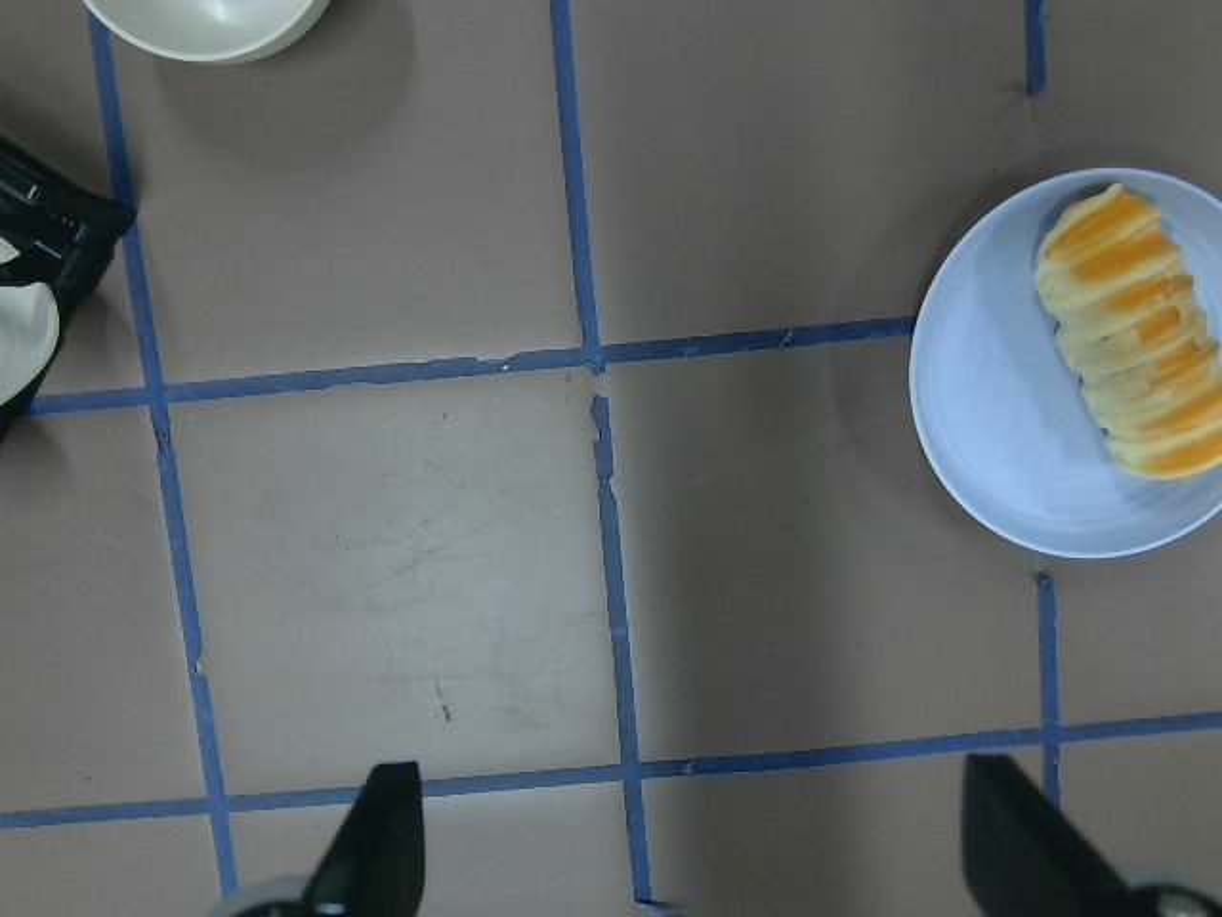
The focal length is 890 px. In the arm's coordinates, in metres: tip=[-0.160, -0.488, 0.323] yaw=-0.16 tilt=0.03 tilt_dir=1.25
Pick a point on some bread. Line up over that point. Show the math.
Bread: pixel (1131, 331)
Going straight down, the gripper lands at: (640, 515)
Error right in the image ≈ 0.240 m
Error up in the image ≈ 0.092 m
Image right, in the arm's axes = (cos(yaw), sin(yaw)) = (cos(-0.16), sin(-0.16)) = (0.987, -0.159)
Image up, in the arm's axes = (-sin(yaw), cos(yaw)) = (0.159, 0.987)
Move = error right * image right + error up * image up = 0.240 * (0.987, -0.159) + 0.092 * (0.159, 0.987) = (0.252, 0.053) m
Goal = tip + move = (-0.160, -0.488) + (0.252, 0.053) = (0.092, -0.435) m
Length of the move = sqrt(0.252^2 + 0.053^2) = 0.258 m
Lined up before the move (within 0.02 m)? 0.258 >= 0.02, so no
